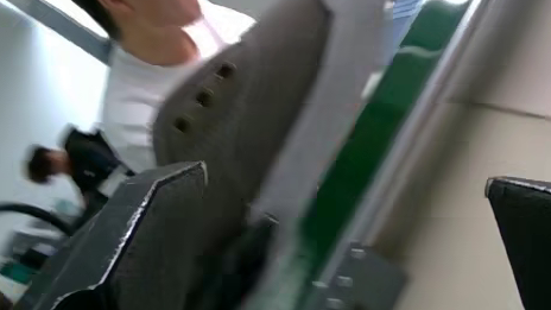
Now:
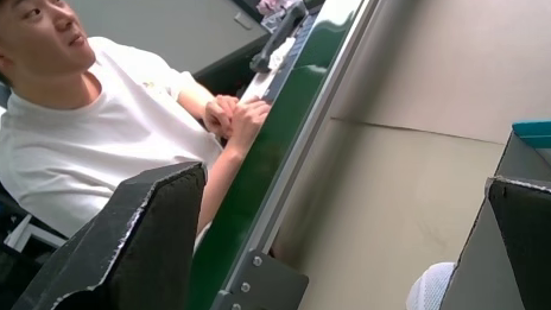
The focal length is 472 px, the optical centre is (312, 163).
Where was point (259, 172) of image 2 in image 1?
[362, 154]
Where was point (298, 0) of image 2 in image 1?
out of view
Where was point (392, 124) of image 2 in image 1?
[518, 108]
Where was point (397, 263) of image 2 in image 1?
hidden
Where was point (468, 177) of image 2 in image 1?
out of view
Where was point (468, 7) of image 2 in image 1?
out of view
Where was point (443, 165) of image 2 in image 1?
out of view
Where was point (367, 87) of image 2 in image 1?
[486, 62]
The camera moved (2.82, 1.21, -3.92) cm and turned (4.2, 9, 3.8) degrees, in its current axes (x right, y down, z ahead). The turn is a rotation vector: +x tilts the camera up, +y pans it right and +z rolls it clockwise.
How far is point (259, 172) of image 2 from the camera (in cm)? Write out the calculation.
Same point in image 1: (362, 154)
Lens distortion: small
With the camera's turn undone = (362, 154) rotated by (-4.2, -9, -3.8) degrees = (288, 188)
Disparity in x = 288 - 259 = 29 px
Pixels from centre = 288 - 312 = -24 px
Depth = (focal length * move right - pixels from centre * move ahead) / disparity = (472 * 2.82 - (-24) * (-3.92)) / 29 = (1331.04 - 94.08) / 29 = 1236.96 / 29 = 42.7 cm
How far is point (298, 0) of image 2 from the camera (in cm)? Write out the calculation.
Same point in image 1: out of view, so can't triangulate
Depth: about 99.3 cm
